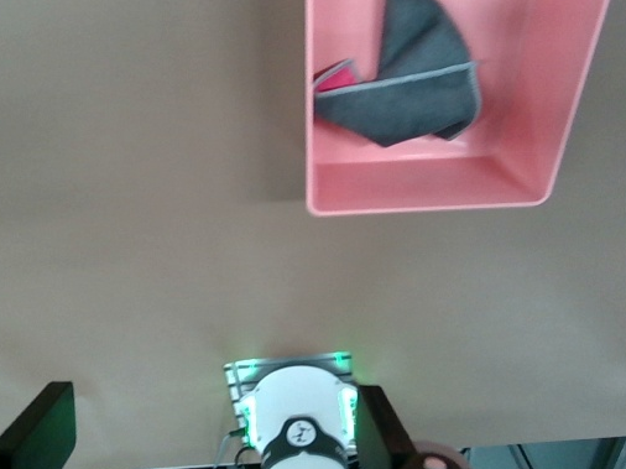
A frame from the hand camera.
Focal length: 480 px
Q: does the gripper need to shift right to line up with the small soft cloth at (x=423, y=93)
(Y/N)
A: Y
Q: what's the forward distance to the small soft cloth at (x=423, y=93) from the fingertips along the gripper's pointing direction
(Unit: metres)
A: approximately 0.364 m
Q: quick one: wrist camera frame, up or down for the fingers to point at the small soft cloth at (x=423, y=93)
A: up
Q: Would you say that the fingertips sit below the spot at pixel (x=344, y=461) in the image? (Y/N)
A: N
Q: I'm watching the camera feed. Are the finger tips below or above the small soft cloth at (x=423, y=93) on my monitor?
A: below
